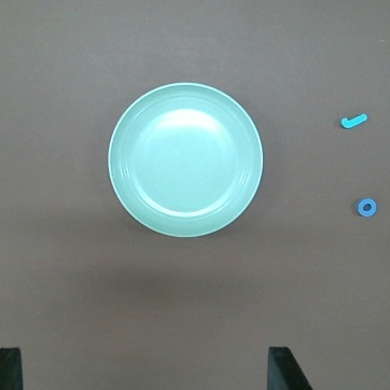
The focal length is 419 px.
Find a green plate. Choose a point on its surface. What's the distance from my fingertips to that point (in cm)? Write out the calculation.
Where the fingertips would meet: at (146, 356), depth ≈ 16.4 cm
Green plate: at (185, 157), depth ≈ 55.4 cm
Ahead = object depth - fingertip depth = 55.4 - 16.4 = 39.0 cm
Right of the fingertips ≈ 2.8 cm
Down from the fingertips ≈ -11.6 cm
Total distance = sqrt(ahead^2 + right^2 + down^2) = sqrt(39.0^2 + 2.8^2 + (-11.6)^2) = 40.8 cm
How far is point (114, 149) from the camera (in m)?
0.54
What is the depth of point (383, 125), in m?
0.55
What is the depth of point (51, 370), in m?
0.61
